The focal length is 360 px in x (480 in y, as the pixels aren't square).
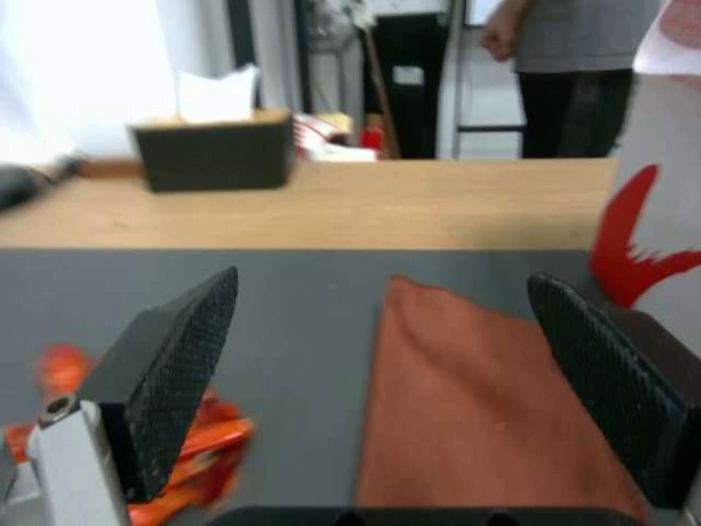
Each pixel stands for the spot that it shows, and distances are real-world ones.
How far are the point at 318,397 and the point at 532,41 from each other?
0.924 meters

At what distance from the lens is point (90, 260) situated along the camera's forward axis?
16.48 inches

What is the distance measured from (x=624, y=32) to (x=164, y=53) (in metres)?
0.957

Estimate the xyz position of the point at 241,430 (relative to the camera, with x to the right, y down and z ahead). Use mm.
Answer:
(-70, 80, 229)

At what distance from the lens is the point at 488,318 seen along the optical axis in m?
0.283

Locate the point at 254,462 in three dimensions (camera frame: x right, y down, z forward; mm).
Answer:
(-60, 93, 224)

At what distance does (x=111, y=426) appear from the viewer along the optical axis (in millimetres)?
70

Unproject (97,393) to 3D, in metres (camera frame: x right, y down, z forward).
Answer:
(-0.051, 0.019, 0.071)

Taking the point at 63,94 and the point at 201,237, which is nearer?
the point at 201,237

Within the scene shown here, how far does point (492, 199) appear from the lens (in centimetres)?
48.9

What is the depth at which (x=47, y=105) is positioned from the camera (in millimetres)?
656

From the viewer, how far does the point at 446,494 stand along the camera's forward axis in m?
0.186

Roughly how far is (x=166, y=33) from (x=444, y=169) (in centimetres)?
49.9

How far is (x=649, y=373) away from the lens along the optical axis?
7.6cm

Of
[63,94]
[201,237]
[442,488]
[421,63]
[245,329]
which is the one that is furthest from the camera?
[421,63]

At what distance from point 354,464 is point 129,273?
316 mm

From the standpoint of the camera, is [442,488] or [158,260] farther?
[158,260]

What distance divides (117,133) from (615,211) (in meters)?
0.740

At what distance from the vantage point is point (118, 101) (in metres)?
0.614

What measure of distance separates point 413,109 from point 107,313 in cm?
243.9

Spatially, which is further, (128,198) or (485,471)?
(128,198)

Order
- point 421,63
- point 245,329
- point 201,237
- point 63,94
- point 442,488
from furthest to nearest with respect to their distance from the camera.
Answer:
1. point 421,63
2. point 63,94
3. point 201,237
4. point 245,329
5. point 442,488

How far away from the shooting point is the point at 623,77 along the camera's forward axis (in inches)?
33.30
